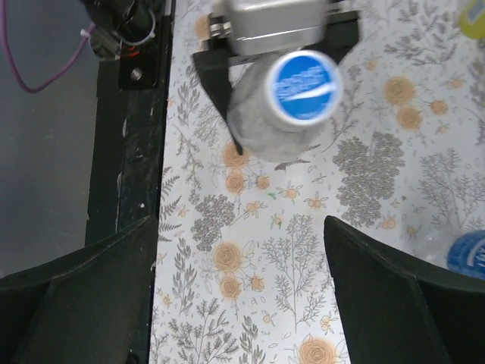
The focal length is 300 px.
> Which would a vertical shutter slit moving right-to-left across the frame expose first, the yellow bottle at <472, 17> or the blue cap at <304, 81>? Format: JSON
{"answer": "the yellow bottle"}
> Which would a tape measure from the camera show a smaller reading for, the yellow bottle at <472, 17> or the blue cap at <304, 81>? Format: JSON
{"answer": "the blue cap"}
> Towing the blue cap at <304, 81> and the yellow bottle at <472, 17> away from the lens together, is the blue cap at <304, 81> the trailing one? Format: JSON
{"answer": "yes"}
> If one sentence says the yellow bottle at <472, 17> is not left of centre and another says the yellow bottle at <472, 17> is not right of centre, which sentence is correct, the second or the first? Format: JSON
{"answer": "the first"}
